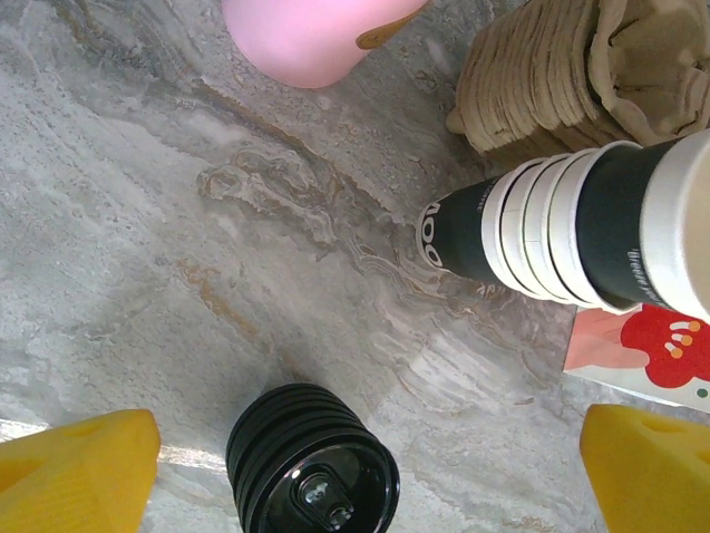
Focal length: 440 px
**Question:** At what distance from the camera does the marbled table @ 165,255 appear?
**Answer:** 0.282 m or so.

**Question:** what is distance of the surface at 469,347 to the camera
**Answer:** Close to 0.386 m.

**Question:** Okay, how far behind the surface at 139,482 does the surface at 483,36 sit?
**Answer:** Looks like 0.225 m.

**Question:** distance from camera to the surface at 133,59?
**Answer:** Looks like 0.271 m.

**Question:** Let me check the distance from the surface at 243,465 to the marbled table @ 165,255.
**Answer:** My estimate is 0.138 m.

**Question:** Is the surface at 243,465 set back farther from the camera than the surface at 57,434?
**Answer:** yes

**Question:** From the viewpoint of this shot, is the surface at 140,113 under 0.7 m away?
**Answer:** yes

